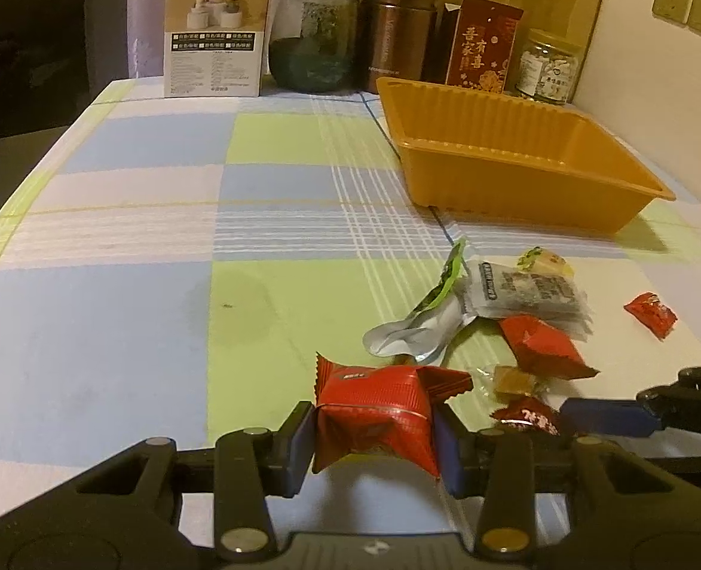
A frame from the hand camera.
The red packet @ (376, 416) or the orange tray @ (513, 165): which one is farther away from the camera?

orange tray

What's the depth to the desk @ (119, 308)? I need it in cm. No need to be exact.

24

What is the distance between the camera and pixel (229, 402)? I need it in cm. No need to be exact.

20

